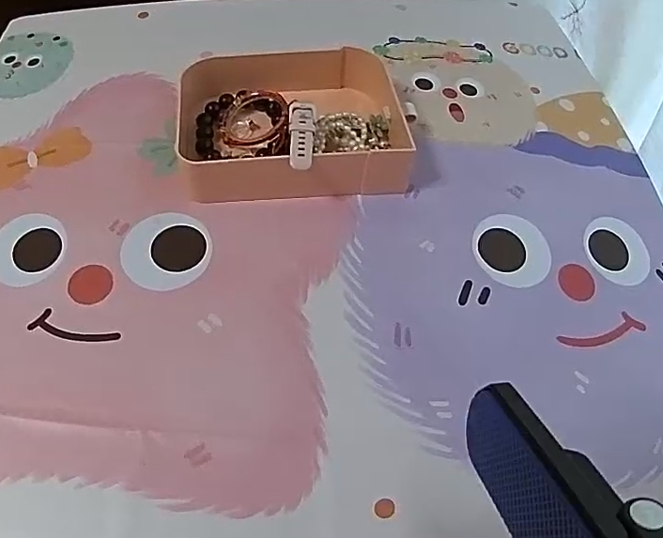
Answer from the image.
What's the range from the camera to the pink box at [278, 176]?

It's roughly 16.8 in from the lens.

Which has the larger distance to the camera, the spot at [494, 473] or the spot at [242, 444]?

The spot at [242, 444].

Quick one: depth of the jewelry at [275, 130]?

Maybe 18.1 in.

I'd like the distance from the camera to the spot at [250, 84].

Maybe 19.7 in.

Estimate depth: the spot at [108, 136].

Maybe 18.6 in.

